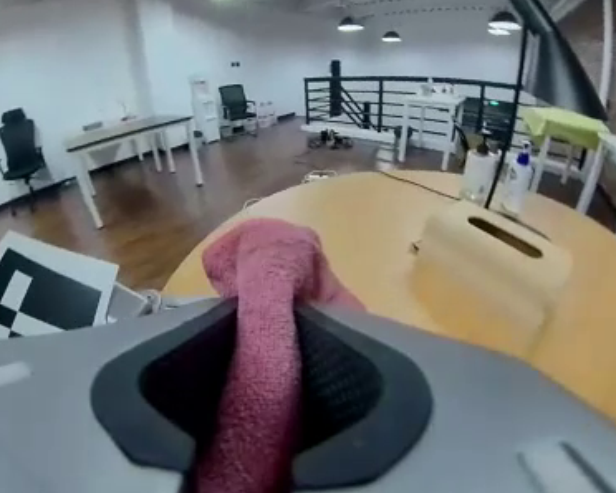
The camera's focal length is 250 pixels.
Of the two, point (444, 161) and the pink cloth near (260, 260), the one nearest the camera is the pink cloth near (260, 260).
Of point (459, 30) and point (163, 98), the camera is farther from point (459, 30).
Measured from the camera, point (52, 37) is 140 cm away.
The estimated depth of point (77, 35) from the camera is 162 cm.
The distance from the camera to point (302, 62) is 449 cm.
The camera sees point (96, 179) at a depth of 259 cm.
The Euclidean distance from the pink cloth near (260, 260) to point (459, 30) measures 617 cm.
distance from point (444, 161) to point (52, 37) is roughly 518 cm
